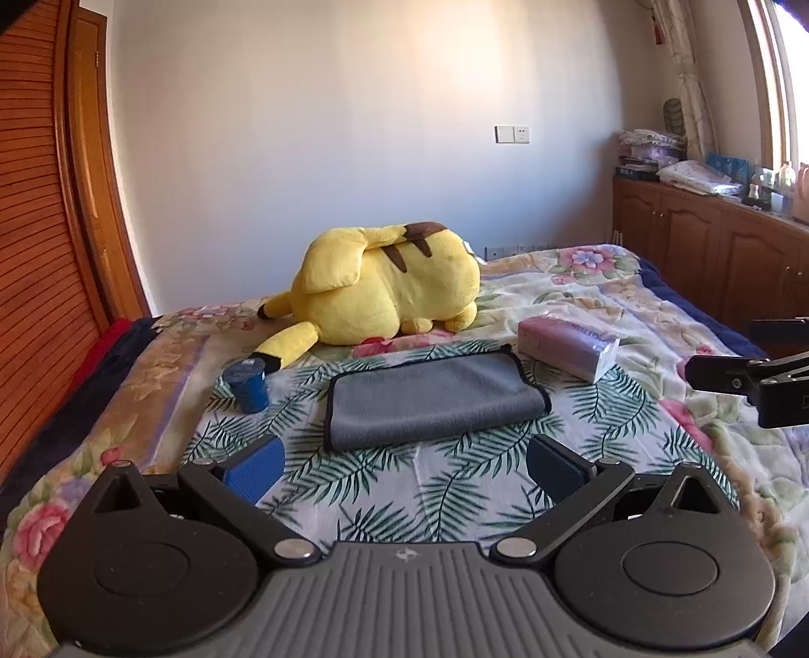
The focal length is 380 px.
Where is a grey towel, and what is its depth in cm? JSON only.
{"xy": [442, 398], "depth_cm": 52.4}
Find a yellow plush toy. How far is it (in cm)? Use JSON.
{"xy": [360, 284], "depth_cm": 70.5}
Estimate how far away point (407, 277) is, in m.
0.733
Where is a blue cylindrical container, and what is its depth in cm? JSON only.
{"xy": [245, 375], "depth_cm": 52.0}
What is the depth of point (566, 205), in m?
1.710
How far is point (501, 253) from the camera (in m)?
1.809
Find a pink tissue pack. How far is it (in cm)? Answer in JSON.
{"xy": [582, 350], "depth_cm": 52.6}
